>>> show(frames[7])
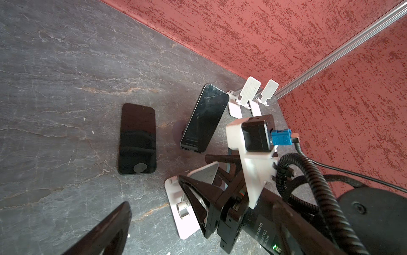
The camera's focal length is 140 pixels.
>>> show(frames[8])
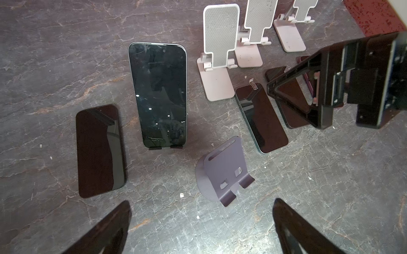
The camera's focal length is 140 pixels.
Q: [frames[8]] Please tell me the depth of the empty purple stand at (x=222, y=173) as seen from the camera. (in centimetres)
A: 19.0 centimetres or so.
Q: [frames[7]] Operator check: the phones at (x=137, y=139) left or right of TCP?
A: For the phones at (x=137, y=139), it's left.
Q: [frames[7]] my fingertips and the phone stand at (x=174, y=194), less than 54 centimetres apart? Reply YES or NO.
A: YES
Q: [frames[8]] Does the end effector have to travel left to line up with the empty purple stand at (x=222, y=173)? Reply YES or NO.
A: NO
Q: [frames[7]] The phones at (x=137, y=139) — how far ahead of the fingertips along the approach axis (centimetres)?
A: Looks like 20.2 centimetres.
